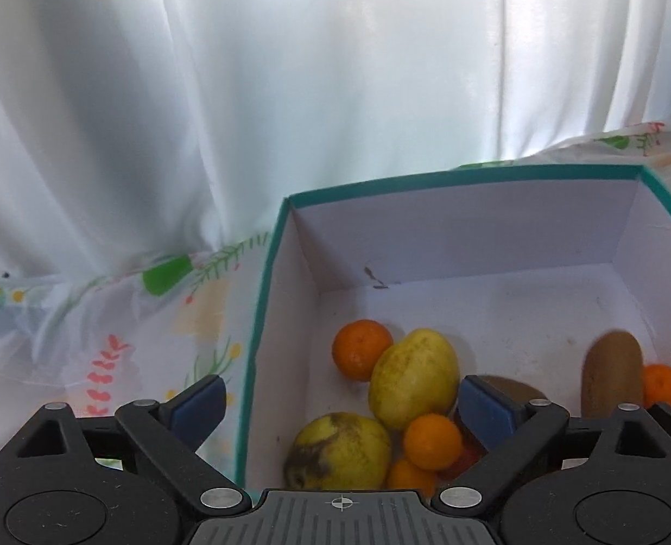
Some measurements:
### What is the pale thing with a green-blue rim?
An open box

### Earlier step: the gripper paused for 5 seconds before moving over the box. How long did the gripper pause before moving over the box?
It paused for 5 seconds.

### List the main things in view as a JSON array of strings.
["gripper", "box", "oranges", "yellow-green fruits", "brown oblong object", "patterned cloth", "white curtain"]

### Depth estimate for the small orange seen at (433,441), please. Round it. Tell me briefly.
It's 21 centimetres away.

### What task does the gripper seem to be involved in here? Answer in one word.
Sorting

